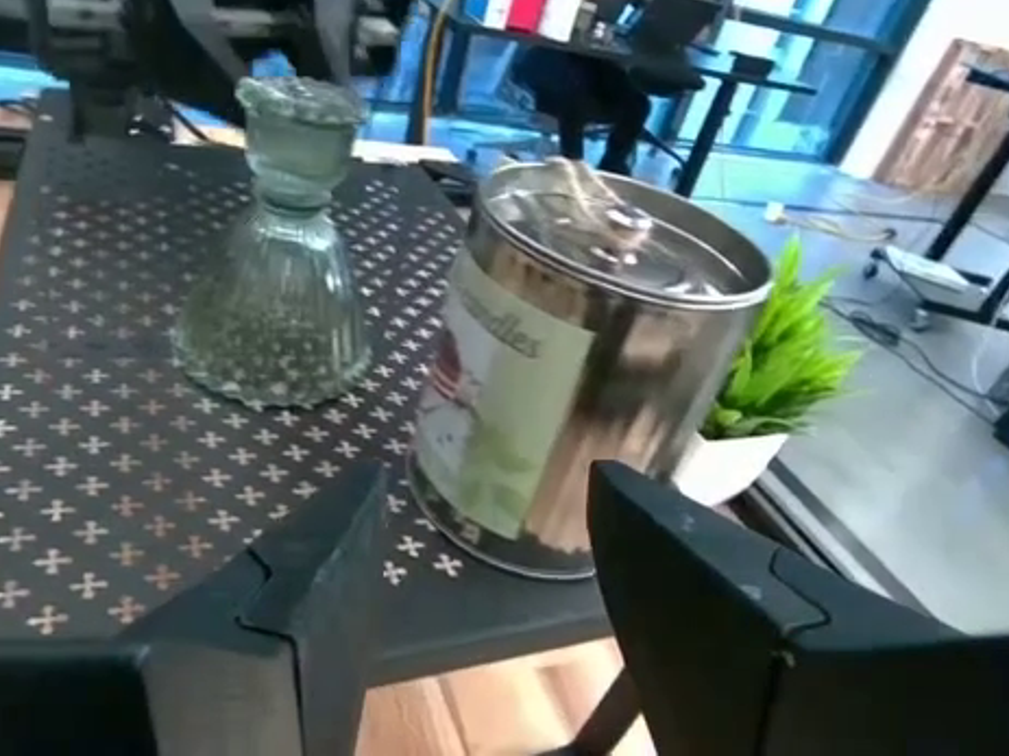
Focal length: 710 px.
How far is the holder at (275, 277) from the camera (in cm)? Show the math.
True span: about 10.1 cm
Opposite edges: (272, 79), (272, 408)
Apparent span = 408 - 79 = 329 px
Distance = focal length * true span / apparent span = 710 * 10.1 / 329 = 21.8 cm
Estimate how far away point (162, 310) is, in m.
0.259
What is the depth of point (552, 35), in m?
2.261
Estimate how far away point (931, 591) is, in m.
1.698
